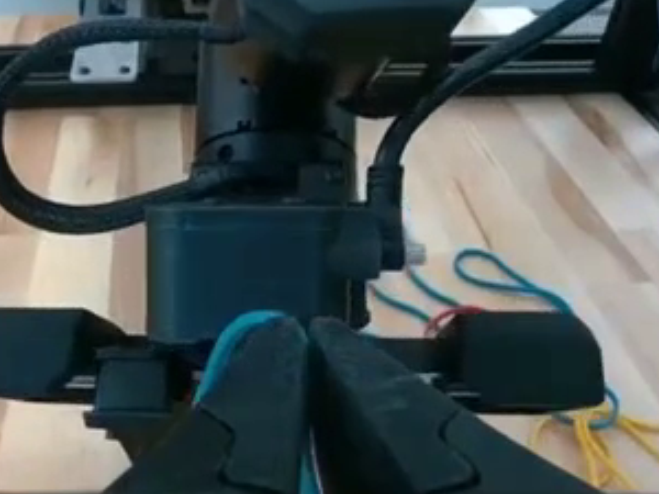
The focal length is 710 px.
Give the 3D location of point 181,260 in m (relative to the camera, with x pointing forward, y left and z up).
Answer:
(0.162, 0.035, -0.003)

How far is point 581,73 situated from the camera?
59.9cm

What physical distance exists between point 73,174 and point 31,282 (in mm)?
104

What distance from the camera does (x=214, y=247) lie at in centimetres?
16.2

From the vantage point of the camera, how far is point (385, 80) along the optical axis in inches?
21.82

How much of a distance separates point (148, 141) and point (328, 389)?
434 millimetres

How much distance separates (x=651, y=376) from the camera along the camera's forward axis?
1.228 ft

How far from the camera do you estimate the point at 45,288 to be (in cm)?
37.3

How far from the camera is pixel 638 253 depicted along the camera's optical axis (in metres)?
0.450

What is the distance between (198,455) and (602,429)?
1.051 ft

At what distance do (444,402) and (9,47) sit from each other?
56.9cm

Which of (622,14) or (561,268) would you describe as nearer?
(561,268)

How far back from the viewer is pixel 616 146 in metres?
0.545

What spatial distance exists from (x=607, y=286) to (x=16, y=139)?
39.3 centimetres

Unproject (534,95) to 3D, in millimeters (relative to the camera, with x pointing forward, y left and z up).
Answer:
(595, -163, 123)

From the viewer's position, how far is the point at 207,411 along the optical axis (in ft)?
0.241

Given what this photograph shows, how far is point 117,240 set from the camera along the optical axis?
409mm

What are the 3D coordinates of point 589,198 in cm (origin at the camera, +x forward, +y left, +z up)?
(48.9, -16.8, 3.2)

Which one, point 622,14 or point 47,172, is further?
point 622,14

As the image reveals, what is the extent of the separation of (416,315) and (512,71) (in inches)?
11.11

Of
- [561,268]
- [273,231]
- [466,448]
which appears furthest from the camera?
[561,268]

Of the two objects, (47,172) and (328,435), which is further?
(47,172)

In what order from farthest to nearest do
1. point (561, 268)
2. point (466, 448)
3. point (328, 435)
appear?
point (561, 268), point (328, 435), point (466, 448)
